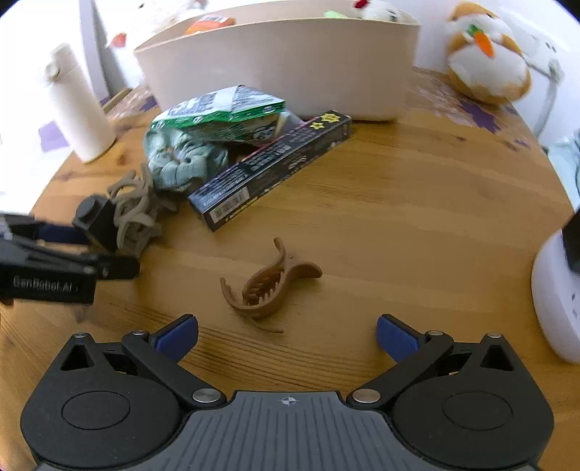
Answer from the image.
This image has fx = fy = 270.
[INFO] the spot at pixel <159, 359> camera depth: 3 inches.
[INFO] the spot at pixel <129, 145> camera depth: 11 inches.
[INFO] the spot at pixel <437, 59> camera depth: 12 inches.
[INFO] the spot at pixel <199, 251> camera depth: 7 inches.
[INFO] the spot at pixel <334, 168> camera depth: 8 inches.
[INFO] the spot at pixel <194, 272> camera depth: 7 inches.
